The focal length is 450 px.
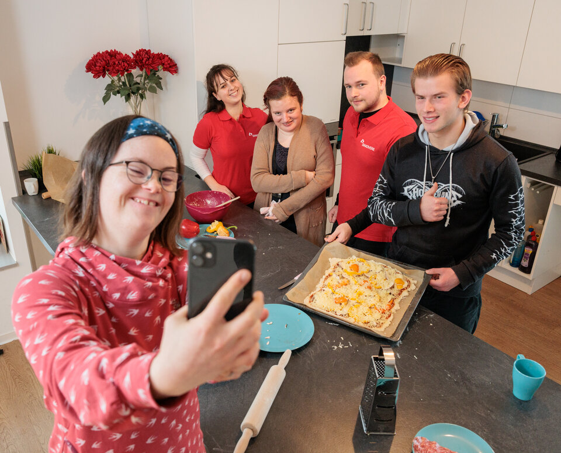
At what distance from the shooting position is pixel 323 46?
10.1 ft

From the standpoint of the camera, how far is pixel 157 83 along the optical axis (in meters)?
2.65

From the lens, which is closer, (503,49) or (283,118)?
(283,118)

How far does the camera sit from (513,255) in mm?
3281

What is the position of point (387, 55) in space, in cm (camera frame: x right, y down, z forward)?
(93, -148, 392)

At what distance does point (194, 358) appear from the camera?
501 mm

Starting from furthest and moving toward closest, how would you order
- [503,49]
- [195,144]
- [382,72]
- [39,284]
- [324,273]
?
[503,49], [195,144], [382,72], [324,273], [39,284]

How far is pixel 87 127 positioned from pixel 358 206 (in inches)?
68.0

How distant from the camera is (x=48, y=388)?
1.97ft

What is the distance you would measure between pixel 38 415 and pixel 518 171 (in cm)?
234

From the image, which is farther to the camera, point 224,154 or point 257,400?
point 224,154

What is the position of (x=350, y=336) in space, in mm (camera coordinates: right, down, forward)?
(225, 353, 1449)

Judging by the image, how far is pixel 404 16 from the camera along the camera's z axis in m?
3.58

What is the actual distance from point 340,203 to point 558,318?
5.87ft

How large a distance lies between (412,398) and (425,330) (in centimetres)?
30

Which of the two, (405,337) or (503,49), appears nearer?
(405,337)

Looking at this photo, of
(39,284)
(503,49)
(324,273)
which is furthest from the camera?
(503,49)

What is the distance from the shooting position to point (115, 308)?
80cm

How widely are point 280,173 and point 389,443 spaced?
4.84 ft

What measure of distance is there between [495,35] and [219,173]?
6.98 feet

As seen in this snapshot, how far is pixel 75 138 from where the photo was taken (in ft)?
9.05

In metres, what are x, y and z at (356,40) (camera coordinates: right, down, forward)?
(0.63, -1.54, 3.76)

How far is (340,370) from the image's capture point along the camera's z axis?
1.32 m
